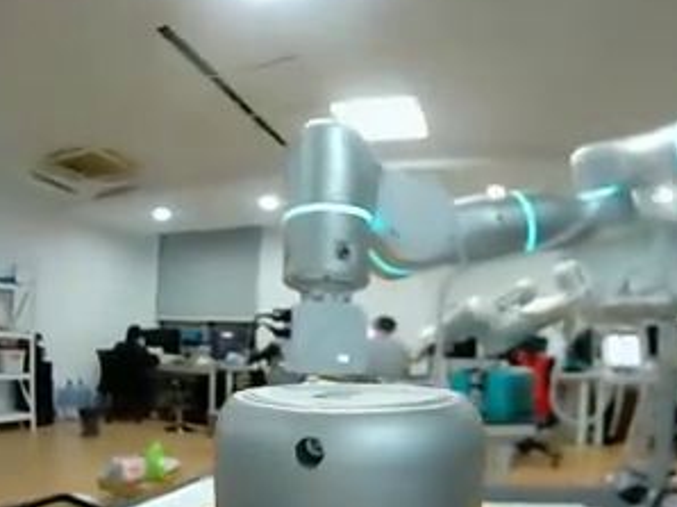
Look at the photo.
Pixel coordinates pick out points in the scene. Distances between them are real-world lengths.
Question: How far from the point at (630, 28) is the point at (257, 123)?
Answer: 2.62 metres

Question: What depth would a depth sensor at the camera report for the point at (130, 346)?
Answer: 5.32 metres

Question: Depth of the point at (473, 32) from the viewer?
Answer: 2.38 metres

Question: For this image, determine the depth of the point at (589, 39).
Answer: 2.25 metres

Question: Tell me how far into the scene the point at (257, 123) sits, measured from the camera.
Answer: 3.52 metres

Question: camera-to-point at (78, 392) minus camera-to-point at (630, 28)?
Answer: 2.78 metres

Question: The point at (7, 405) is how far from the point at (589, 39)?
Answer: 5.72 metres

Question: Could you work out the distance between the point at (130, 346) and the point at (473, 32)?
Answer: 4.93 metres

